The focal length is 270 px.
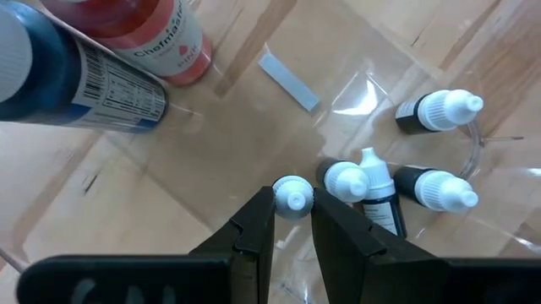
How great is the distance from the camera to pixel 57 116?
8.7 centimetres

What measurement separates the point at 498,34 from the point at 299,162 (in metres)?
0.135

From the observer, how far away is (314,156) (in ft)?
0.517

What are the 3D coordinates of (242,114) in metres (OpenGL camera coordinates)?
(-0.018, 0.023, -0.158)

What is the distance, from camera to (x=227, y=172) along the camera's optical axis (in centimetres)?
15.9

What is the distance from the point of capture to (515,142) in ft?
0.509

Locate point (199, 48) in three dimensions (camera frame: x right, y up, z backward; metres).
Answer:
(-0.035, 0.051, -0.132)

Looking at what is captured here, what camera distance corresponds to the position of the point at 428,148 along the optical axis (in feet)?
0.513

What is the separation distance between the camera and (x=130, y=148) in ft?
0.524

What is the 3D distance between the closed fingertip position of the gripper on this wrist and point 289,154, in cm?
5.2

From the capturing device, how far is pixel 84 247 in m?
0.161

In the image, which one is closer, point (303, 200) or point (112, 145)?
point (303, 200)

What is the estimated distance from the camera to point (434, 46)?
155 millimetres

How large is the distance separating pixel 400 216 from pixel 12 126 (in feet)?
0.739

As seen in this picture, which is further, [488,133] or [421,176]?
[488,133]

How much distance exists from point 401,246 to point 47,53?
107 millimetres

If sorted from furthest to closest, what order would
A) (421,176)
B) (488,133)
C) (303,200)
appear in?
(488,133), (421,176), (303,200)

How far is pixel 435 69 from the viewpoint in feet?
0.510

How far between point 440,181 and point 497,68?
0.304 feet

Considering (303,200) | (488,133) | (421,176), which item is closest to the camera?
(303,200)

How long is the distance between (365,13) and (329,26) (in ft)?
0.073

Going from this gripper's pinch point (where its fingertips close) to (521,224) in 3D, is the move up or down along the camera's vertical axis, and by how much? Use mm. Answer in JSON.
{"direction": "down", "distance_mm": 21}

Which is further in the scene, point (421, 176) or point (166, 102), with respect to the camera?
point (166, 102)

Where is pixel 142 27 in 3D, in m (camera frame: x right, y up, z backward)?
(-0.042, 0.041, -0.087)

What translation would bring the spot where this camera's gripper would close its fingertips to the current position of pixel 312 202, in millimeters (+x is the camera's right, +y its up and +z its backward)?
(5, 1, 8)

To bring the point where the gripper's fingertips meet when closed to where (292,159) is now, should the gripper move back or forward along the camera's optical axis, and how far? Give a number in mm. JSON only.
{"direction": "forward", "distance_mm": 48}

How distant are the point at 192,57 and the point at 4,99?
7.2 centimetres
